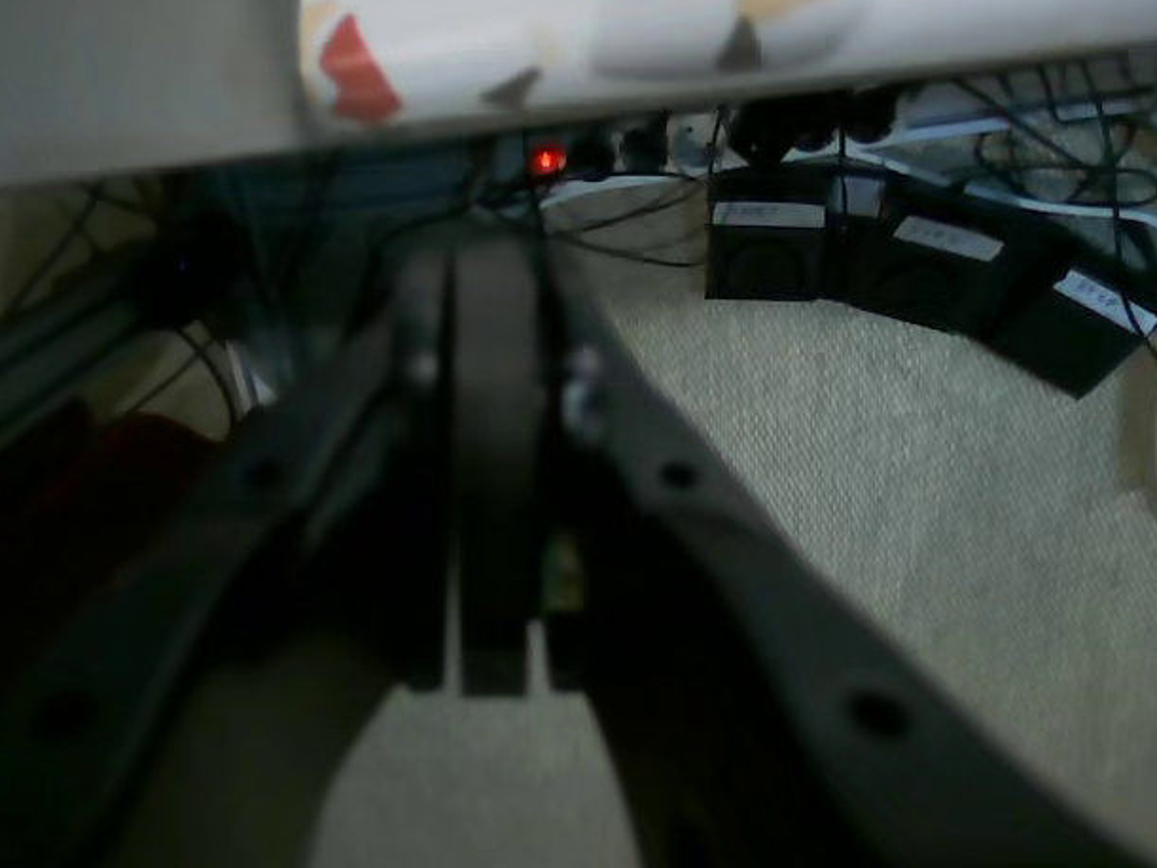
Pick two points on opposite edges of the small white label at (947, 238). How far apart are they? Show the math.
True span: about 7.8 cm
Edges: (900, 225), (999, 252)
Span in the image = sqrt((999 - 900)^2 + (252 - 225)^2) = 103 px
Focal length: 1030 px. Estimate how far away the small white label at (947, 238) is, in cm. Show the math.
Distance from the camera = focal length * true span / span in the image = 1030 * 7.8 / 103 = 78.0 cm
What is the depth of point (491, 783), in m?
1.140
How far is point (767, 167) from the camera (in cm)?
80.8
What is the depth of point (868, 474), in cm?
92.9
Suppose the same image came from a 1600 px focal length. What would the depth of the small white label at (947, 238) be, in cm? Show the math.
Distance from the camera = focal length * true span / span in the image = 1600 * 7.8 / 103 = 121.2 cm
